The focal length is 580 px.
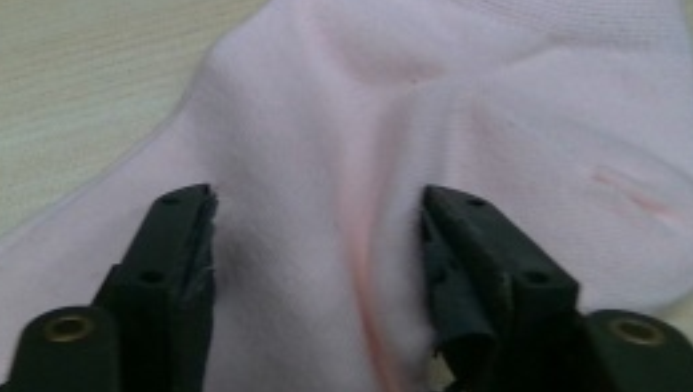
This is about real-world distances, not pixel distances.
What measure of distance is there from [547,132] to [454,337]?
54mm

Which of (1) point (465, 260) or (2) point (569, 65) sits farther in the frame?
(2) point (569, 65)

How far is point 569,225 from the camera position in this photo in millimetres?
108

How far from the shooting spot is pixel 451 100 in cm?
11.7

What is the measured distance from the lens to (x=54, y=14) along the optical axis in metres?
0.127

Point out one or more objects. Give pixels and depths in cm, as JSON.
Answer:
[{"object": "pink sock", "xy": [398, 153], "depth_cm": 10.8}]

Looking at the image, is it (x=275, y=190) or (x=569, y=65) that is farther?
(x=569, y=65)

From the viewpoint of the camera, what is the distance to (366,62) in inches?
4.83

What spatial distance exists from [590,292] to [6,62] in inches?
5.02

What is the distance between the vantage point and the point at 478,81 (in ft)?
0.413

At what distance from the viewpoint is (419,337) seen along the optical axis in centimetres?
9.4

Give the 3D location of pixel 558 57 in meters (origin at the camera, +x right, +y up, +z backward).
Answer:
(0.048, 0.032, -0.140)

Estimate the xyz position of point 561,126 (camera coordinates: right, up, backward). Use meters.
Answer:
(0.041, 0.013, -0.118)

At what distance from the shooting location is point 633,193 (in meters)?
0.113

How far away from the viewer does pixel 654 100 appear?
0.454 feet

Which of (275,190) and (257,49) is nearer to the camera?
(275,190)

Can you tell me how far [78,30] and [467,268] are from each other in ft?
0.331
